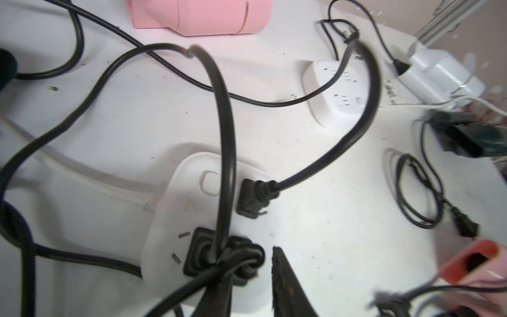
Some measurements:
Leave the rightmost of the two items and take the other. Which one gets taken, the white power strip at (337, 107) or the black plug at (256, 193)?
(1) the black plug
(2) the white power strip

1

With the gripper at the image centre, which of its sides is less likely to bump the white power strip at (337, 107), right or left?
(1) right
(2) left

2

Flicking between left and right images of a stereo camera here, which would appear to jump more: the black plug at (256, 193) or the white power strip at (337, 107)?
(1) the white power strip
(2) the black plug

2

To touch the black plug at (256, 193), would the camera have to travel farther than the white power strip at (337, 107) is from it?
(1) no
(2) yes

1

